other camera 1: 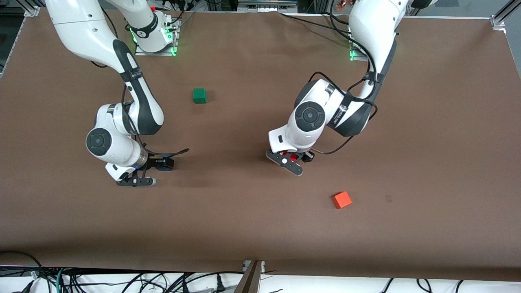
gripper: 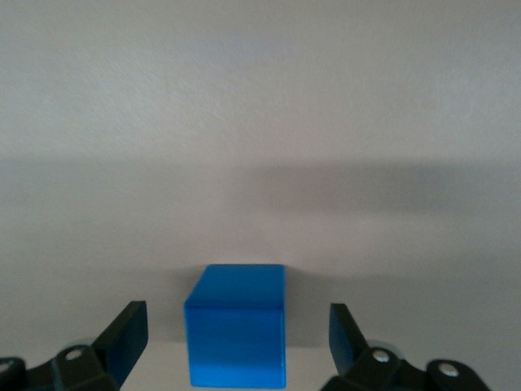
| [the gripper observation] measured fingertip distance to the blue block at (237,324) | 0.7 inches |
